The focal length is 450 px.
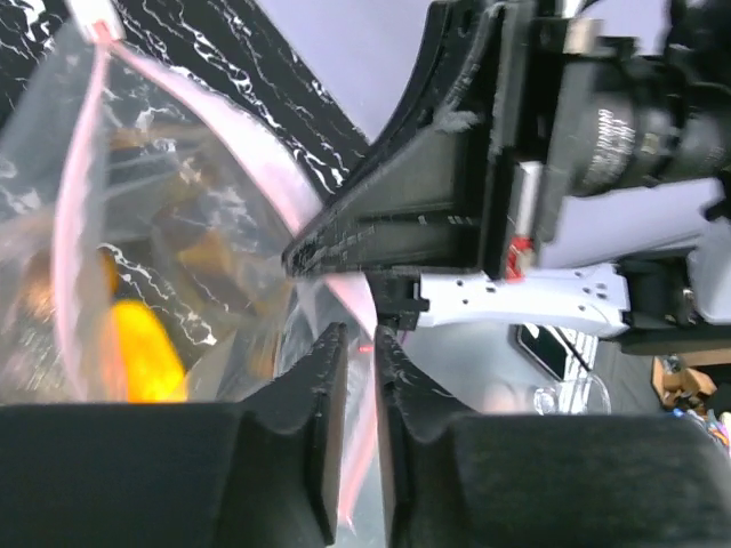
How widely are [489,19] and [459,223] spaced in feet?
0.24

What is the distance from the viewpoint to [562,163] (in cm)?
15.5

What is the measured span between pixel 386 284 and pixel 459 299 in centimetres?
7.1

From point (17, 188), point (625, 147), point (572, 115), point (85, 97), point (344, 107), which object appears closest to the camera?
point (572, 115)

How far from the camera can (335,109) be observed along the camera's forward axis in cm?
63.7

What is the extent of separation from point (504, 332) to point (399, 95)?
1.387ft

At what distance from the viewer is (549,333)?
33.15 inches

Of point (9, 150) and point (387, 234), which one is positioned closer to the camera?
point (387, 234)

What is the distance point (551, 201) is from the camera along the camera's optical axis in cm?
16.1

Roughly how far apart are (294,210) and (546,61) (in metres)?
0.10

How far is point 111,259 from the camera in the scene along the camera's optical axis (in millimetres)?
404

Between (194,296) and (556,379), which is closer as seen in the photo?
(194,296)

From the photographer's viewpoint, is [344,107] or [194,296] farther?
[344,107]

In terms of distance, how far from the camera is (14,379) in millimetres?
325

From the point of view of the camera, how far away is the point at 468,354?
68.8 cm

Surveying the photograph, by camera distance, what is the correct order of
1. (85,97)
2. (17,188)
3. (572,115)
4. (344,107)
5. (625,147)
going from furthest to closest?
1. (344,107)
2. (85,97)
3. (17,188)
4. (625,147)
5. (572,115)

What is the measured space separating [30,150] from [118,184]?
7.1 centimetres

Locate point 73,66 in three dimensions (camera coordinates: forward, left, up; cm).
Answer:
(42.3, 28.2, 20.3)

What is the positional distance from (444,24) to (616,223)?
591 mm

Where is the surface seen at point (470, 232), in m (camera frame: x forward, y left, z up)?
(0.180, -0.042, 0.019)

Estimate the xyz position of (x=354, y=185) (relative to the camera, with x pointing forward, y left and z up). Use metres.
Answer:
(0.174, 0.005, 0.036)

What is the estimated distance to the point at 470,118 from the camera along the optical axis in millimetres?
157

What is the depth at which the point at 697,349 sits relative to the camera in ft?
1.30
